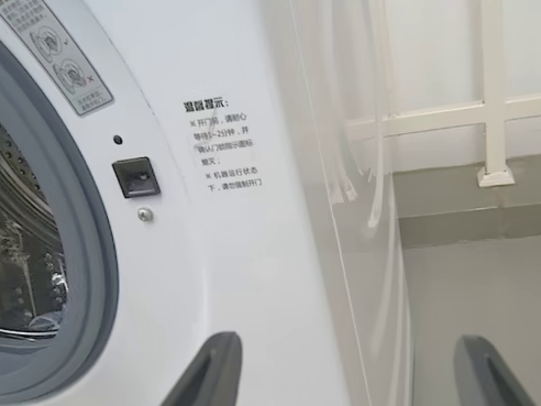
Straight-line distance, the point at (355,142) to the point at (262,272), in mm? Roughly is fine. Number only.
166

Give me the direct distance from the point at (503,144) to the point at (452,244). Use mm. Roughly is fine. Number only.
209

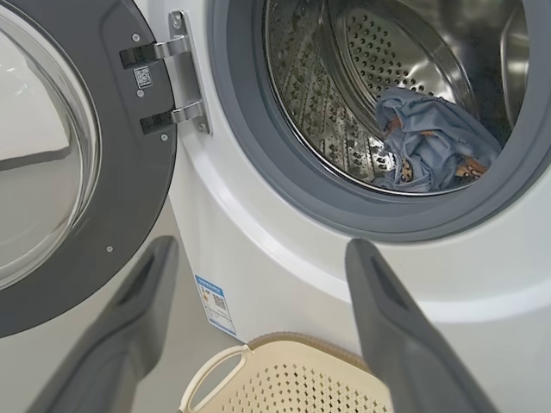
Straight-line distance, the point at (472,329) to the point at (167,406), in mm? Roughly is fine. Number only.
435

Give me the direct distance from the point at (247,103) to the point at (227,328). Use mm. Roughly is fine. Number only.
387

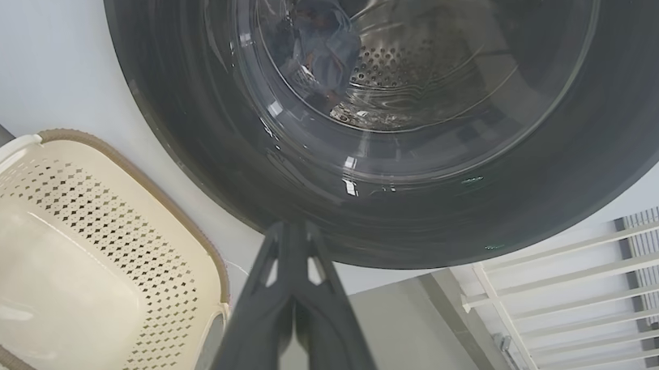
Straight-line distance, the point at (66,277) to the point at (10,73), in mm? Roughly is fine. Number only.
243

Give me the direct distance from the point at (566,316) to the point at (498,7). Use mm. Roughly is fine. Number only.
1713

